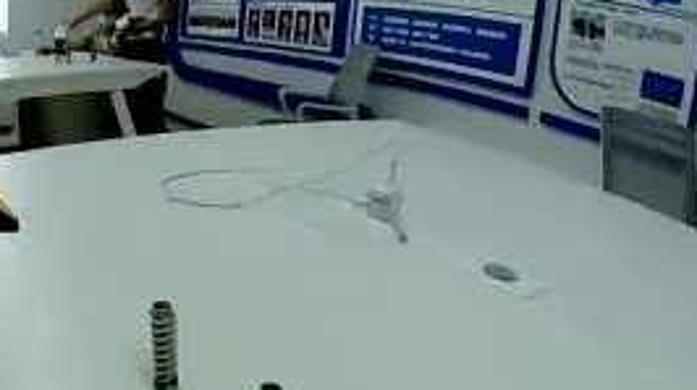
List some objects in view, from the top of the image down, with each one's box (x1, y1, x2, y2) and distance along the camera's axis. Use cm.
- gray mesh chair: [278, 42, 380, 120]; 281.6 cm
- gray mesh chair: [603, 107, 697, 228]; 131.7 cm

